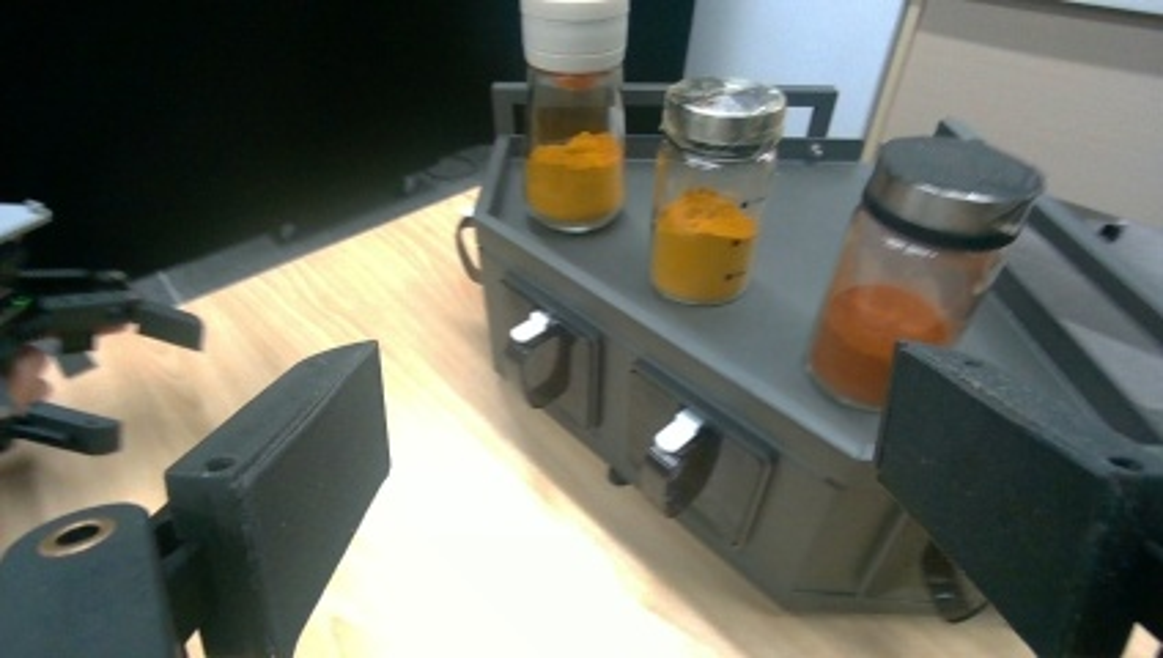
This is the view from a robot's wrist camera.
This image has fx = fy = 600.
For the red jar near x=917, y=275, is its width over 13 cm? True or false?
false

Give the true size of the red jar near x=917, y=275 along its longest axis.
11.8 cm

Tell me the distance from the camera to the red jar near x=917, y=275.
22.4 cm

